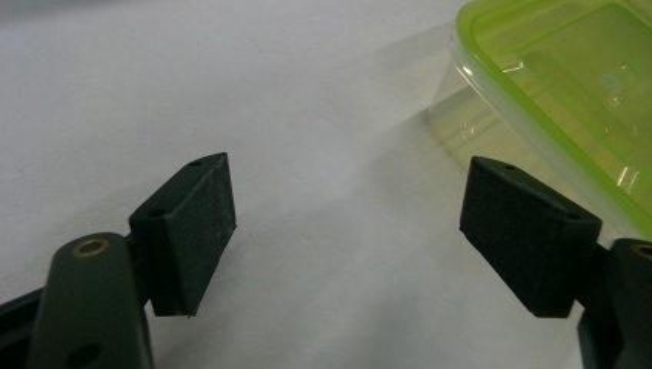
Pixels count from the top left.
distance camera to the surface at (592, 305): 70 mm
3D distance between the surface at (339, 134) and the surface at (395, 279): 67 mm
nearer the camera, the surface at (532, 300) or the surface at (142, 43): the surface at (532, 300)
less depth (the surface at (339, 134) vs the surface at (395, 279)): the surface at (395, 279)
